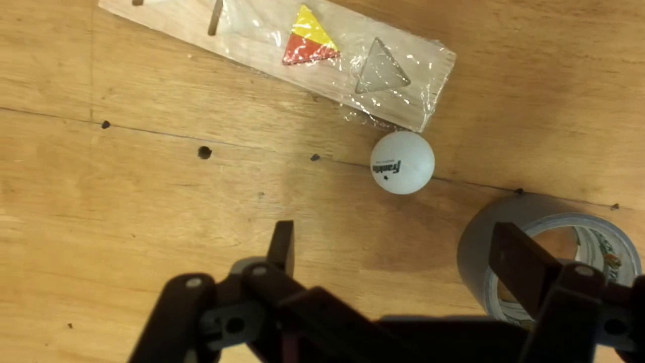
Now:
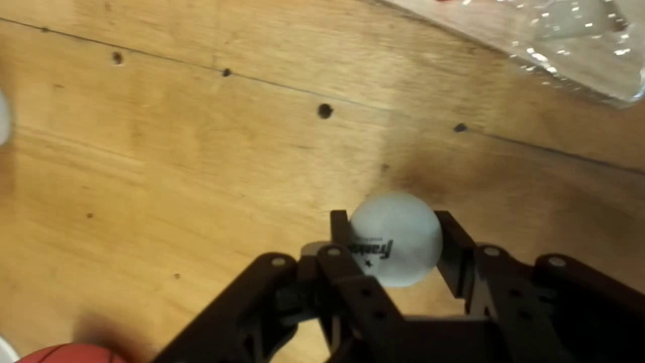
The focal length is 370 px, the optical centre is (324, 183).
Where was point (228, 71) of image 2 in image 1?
[107, 123]
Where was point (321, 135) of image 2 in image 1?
[203, 173]
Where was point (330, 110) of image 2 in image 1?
[209, 151]
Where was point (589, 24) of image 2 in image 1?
[388, 82]
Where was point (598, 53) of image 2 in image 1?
[396, 101]
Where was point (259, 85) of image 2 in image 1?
[140, 134]
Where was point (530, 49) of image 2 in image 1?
[353, 99]
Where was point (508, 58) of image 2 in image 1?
[340, 105]
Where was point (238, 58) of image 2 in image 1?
[116, 111]
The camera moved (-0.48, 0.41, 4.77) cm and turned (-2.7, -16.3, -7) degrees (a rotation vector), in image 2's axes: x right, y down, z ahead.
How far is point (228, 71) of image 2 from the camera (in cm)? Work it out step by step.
Same point in image 1: (107, 123)
Lens distortion: small
Without the rotation = (107, 123) rotated by (2.7, 16.3, 7) degrees = (238, 95)
Parallax in y = 95 - 71 = 24 px
Pixels from centre = 95 - 183 = -88 px
Depth = (focal length * move down - pixels from centre * move ahead) / parallax = (370 * 0.41 - (-88) * 4.77) / 24 = (151.7 - (-419.76)) / 24 = 571.46 / 24 = 23.8 cm
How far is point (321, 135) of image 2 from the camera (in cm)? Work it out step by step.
Same point in image 1: (203, 173)
Lens distortion: small
Without the rotation = (203, 173) rotated by (2.7, 16.3, 7) degrees = (315, 149)
Parallax in y = 149 - 135 = 14 px
Pixels from centre = 149 - 183 = -34 px
Depth = (focal length * move down - pixels from centre * move ahead) / parallax = (370 * 0.41 - (-34) * 4.77) / 14 = (151.7 - (-162.18)) / 14 = 313.88 / 14 = 22.4 cm
